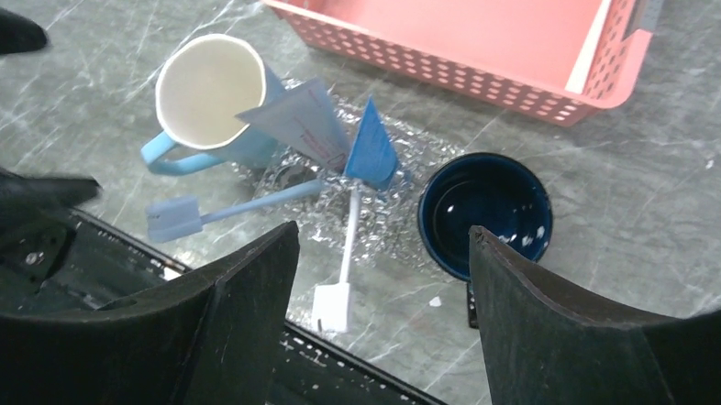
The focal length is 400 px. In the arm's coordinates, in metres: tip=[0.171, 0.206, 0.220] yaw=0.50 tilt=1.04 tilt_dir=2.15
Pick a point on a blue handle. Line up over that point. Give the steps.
Blue handle: at (193, 164)
Where the gripper would land: (423, 242)
Error right in the image ≈ -0.179 m
Error up in the image ≈ 0.060 m
Image right, in the arm's axes = (cos(yaw), sin(yaw)) = (cos(0.50), sin(0.50)) = (0.878, 0.479)
Image up, in the arm's axes = (-sin(yaw), cos(yaw)) = (-0.479, 0.878)
Move = error right × image right + error up × image up = -0.179 × (0.878, 0.479) + 0.060 × (-0.479, 0.878) = (-0.186, -0.033) m
New position = tip + move = (0.171, 0.206) + (-0.186, -0.033) = (-0.015, 0.173) m
Distance to move = √((-0.186)² + (-0.033)²) = 0.189 m
Lined up before moving (within 0.02 m)? 0.189 ≥ 0.02, so no
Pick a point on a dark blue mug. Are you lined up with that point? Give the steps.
Dark blue mug: at (484, 191)
Where the gripper would land: (423, 242)
Error right in the image ≈ 0.054 m
Error up in the image ≈ 0.042 m
Image right, in the arm's axes = (cos(yaw), sin(yaw)) = (cos(0.50), sin(0.50)) = (0.878, 0.479)
Image up, in the arm's axes = (-sin(yaw), cos(yaw)) = (-0.479, 0.878)
Move = error right × image right + error up × image up = 0.054 × (0.878, 0.479) + 0.042 × (-0.479, 0.878) = (0.027, 0.063) m
New position = tip + move = (0.171, 0.206) + (0.027, 0.063) = (0.198, 0.269) m
Distance to move = √(0.027² + 0.063²) = 0.069 m
Lined up (within 0.02 m)? 0.069 ≥ 0.02, so no
